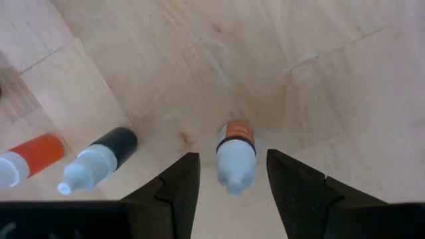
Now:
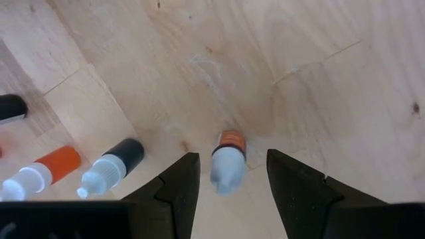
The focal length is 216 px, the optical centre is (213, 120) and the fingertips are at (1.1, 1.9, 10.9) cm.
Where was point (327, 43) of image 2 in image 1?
[351, 26]
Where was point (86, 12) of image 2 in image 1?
out of view
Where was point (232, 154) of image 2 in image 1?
[240, 148]
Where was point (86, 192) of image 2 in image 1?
[69, 188]
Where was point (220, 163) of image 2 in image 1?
[228, 157]
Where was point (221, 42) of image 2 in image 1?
[231, 21]
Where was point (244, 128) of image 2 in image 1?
[252, 120]
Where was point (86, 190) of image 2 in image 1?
[69, 186]
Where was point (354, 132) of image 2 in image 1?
[369, 127]
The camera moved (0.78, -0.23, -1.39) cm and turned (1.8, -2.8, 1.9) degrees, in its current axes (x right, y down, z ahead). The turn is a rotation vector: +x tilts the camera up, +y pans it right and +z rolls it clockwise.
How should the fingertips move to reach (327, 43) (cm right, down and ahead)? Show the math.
Same point in image 1: (351, 26)
Lens distortion: small
With the camera's turn undone = (351, 26) rotated by (-1.8, 2.8, -1.9) degrees = (361, 26)
Parallax in x = 361 - 327 = 34 px
Pixels from centre = 361 - 213 = 148 px
Depth = (focal length * move right - pixels from centre * move ahead) / parallax = (216 * 0.78 - 148 * (-1.39)) / 34 = (168.48 - (-205.72)) / 34 = 374.2 / 34 = 11.0 cm
Right of the camera = (x - centre x) * depth / focal length = (327 - 213) * 11.0 / 216 = 5.8 cm
Down from the camera = (y - centre y) * depth / focal length = (43 - 120) * 11.0 / 216 = -3.9 cm
Offset = (right, down, depth) - fingertips = (5.8, -3.9, 11.0) - (1.1, 1.9, 10.9) = (4.7, -5.8, 0.1) cm
Between the fingers? no
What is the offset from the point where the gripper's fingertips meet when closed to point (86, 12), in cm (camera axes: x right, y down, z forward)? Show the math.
Same point in image 1: out of view, so can't triangulate
Depth by eye ≈ 12.3 cm
Right of the camera = (x - centre x) * depth / focal length = (86 - 213) * 12.3 / 216 = -7.2 cm
Down from the camera = (y - centre y) * depth / focal length = (12 - 120) * 12.3 / 216 = -6.2 cm
Offset = (right, down, depth) - fingertips = (-7.2, -6.2, 12.3) - (1.1, 1.9, 10.9) = (-8.3, -8.1, 1.4) cm
Between the fingers? no
